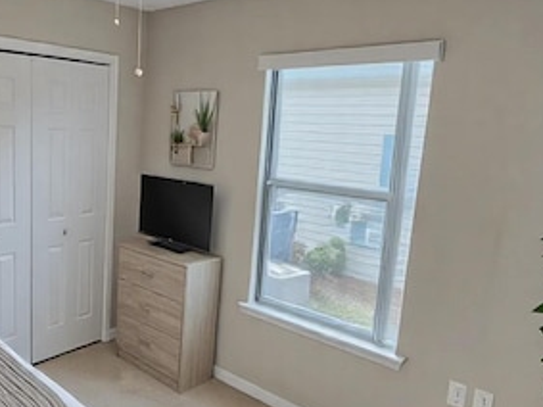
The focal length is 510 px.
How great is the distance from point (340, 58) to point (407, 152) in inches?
23.1

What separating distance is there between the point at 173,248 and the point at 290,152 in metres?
0.99

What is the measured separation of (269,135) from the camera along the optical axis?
3.16 m

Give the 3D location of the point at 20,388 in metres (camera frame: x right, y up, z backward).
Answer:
(-0.88, -0.65, -1.63)

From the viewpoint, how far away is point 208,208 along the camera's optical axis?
3.27 meters

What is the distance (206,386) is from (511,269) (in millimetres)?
1862

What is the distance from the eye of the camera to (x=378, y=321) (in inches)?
113

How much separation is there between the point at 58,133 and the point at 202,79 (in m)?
1.01

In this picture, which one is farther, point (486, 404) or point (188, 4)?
point (188, 4)

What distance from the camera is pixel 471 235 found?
8.38ft

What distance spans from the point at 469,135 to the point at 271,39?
118 cm

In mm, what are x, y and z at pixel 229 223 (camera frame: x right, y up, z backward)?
(-303, -128, -3296)

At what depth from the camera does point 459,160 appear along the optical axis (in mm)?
2562

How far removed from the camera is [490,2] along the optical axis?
2461 millimetres

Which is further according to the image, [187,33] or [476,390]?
[187,33]

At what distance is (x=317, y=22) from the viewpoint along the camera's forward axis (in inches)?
114

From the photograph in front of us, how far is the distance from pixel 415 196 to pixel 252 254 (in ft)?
3.29

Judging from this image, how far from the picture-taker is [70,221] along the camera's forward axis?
3318mm

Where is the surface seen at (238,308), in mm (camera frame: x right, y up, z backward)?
(-242, -661, -3280)

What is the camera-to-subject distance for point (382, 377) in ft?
9.23

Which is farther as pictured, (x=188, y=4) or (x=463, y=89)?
(x=188, y=4)
